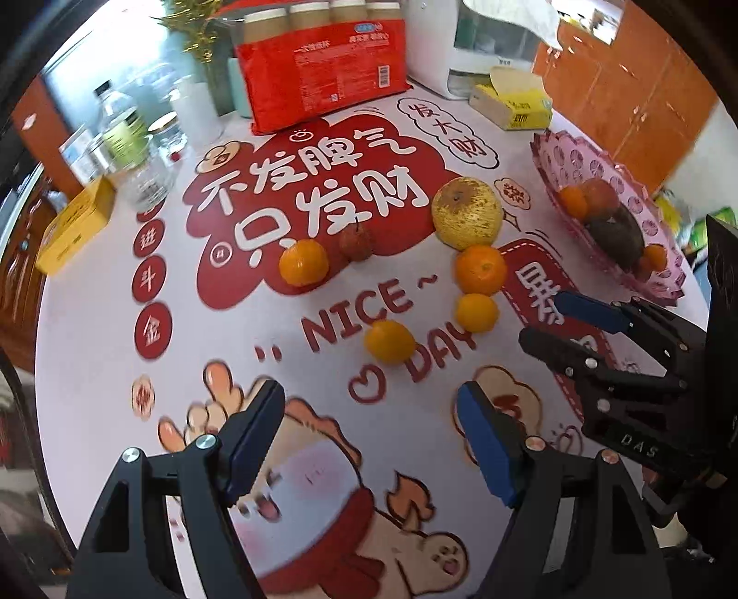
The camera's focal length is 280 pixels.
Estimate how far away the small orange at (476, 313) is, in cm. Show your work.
Actual size ~ 3.0 cm
Edges: (476, 293), (476, 332)
Size in the image = 332 - 293 = 39 px
Distance = focal length * actual size / size in the image = 280 * 3.0 / 39 = 21.5 cm
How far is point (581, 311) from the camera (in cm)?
15.7
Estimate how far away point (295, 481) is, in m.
0.182
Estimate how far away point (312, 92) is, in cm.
30.8
